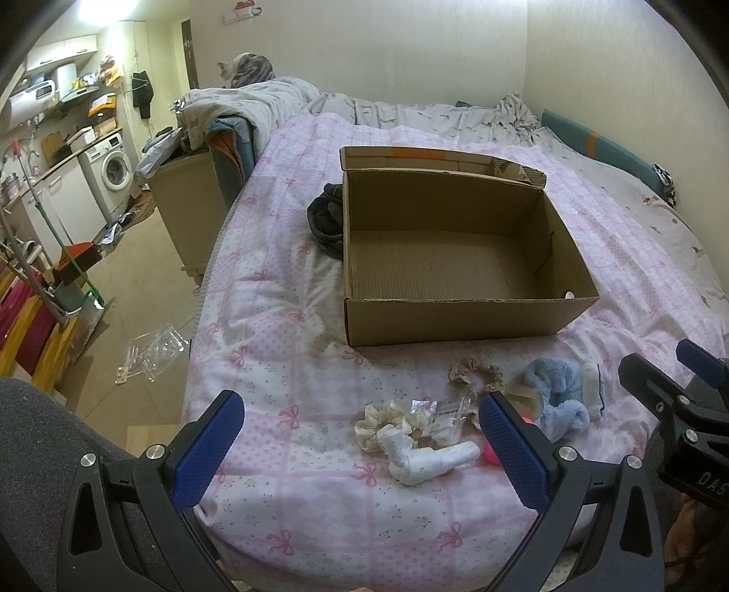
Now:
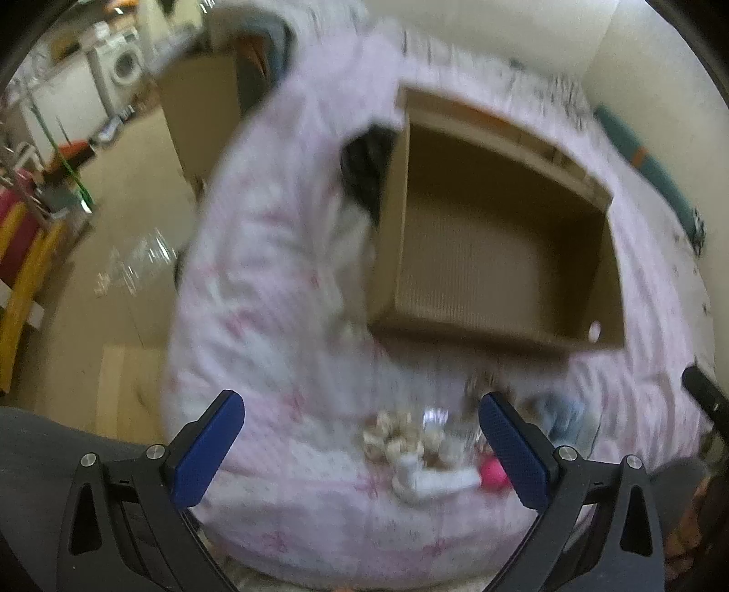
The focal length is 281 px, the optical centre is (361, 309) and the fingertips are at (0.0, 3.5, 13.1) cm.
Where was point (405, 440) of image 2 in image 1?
[392, 424]
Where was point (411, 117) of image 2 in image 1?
[348, 165]
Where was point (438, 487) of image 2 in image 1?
[432, 460]
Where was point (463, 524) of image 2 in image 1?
[477, 504]
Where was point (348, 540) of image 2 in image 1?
[352, 532]
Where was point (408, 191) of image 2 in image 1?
[353, 222]
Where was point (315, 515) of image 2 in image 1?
[314, 506]
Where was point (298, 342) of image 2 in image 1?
[289, 361]
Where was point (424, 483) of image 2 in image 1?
[417, 458]
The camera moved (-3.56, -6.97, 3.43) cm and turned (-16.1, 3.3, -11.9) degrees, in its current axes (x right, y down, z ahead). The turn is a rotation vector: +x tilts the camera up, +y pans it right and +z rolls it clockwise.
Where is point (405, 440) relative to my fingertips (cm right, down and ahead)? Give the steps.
Match in image 1: (392, 424)
Lens distortion: small
Without the rotation = (392, 424) rotated by (16.1, -3.3, 11.9) degrees = (359, 342)
Disparity in y = 342 − 440 = -98 px
Pixels from centre = 342 − 309 = 33 px
Depth = (focal length × move down − pixels from centre × move ahead) / disparity = (281 × (-6.97) − 33 × 3.43) / (-98) = (-1958.57 − 113.19) / (-98) = -2071.76 / (-98) = 21.1 cm
Right of the camera ≈ 3.6 cm
Down from the camera ≈ 10.7 cm
From the fingertips = (right, down, depth) − fingertips = (3.6, 10.7, 21.1) − (0.0, 3.5, 13.1) = (3.6, 7.2, 8.0) cm
Between the fingers? no
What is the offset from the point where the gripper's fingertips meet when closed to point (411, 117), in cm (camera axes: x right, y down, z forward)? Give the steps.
Match in image 1: (348, 165)
Lens distortion: too large to triangulate
Estimated depth ≈ 21.0 cm
Right of the camera ≈ 4.6 cm
Down from the camera ≈ -17.6 cm
From the fingertips = (right, down, depth) − fingertips = (4.6, -17.6, 21.0) − (0.0, 3.5, 13.1) = (4.6, -21.1, 7.9) cm
Between the fingers? no
